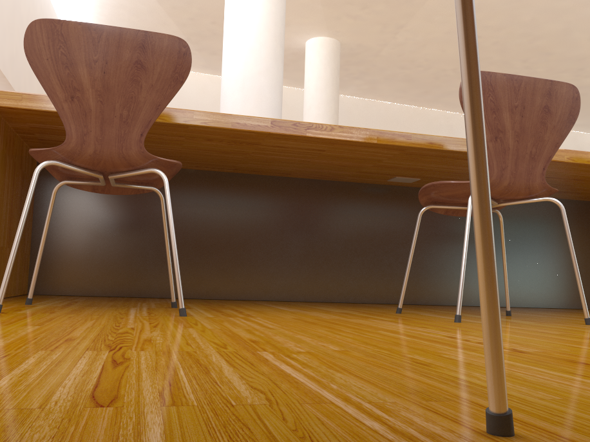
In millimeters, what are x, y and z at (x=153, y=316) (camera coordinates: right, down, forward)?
(-331, 223, 1326)

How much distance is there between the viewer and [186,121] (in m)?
1.75

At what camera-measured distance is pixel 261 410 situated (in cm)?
41

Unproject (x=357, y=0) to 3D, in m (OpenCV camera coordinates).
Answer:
(0.65, -2.31, 6.02)

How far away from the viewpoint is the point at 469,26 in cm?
36

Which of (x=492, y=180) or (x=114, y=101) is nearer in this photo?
(x=114, y=101)

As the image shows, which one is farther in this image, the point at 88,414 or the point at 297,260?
the point at 297,260

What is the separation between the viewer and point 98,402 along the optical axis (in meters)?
0.42

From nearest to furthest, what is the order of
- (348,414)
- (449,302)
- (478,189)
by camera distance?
(478,189), (348,414), (449,302)

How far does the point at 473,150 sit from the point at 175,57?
46.8 inches

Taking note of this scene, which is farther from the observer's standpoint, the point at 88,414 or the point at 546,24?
the point at 546,24

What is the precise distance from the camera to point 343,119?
8695 mm

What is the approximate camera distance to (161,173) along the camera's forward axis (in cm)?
141

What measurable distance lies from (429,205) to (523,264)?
1248 millimetres

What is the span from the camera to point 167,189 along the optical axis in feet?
4.60

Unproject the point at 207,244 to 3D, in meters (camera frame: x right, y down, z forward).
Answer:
(-0.38, 0.10, 2.46)

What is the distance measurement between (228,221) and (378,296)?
77cm

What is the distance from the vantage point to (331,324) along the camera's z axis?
4.16 ft

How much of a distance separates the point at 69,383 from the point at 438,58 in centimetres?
747

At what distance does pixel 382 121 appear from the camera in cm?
886

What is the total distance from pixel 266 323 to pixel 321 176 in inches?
54.4

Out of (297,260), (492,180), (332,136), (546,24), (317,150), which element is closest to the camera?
(492,180)

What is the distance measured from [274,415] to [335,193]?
88.8 inches
